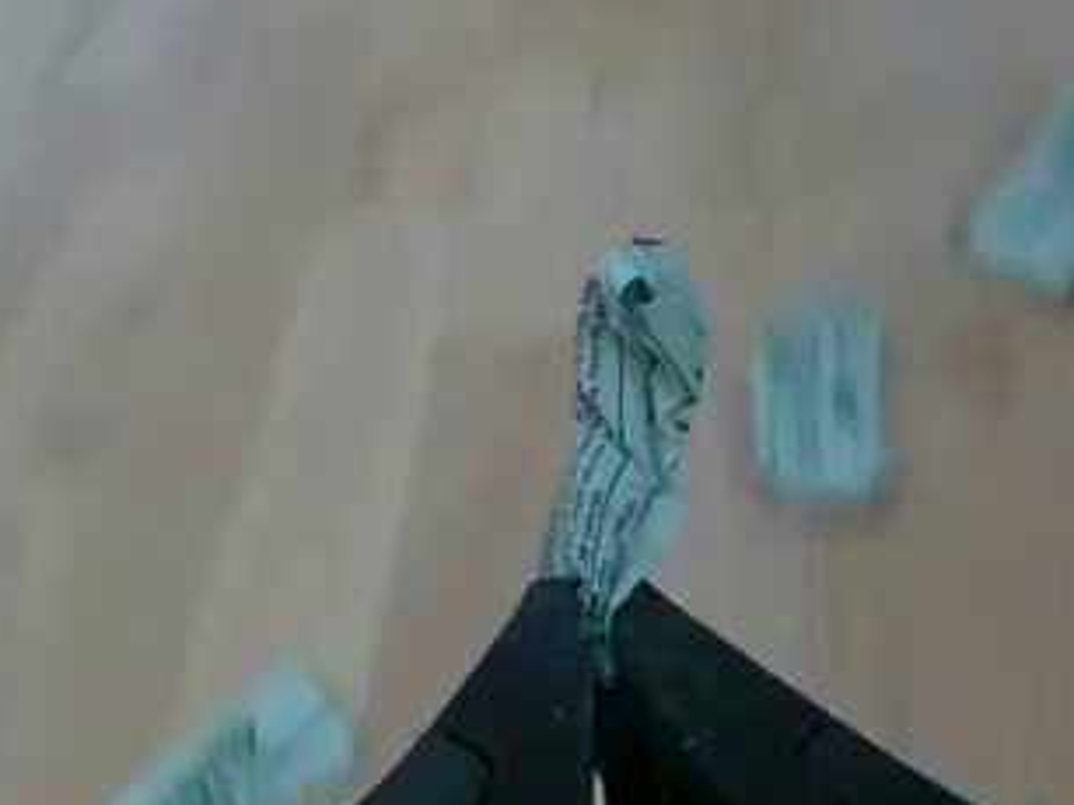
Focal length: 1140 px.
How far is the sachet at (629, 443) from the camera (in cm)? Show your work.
Physical size: about 1.1 cm
Opposite edges: (578, 436), (685, 451)
Size in pixels = sqrt((685 - 578)^2 + (451 - 436)^2) = 108 px
Depth = focal length * physical size / size in pixels = 1140 * 1.1 / 108 = 11.6 cm
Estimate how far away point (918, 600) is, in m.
0.234
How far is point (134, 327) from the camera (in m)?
0.342
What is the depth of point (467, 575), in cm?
26.4
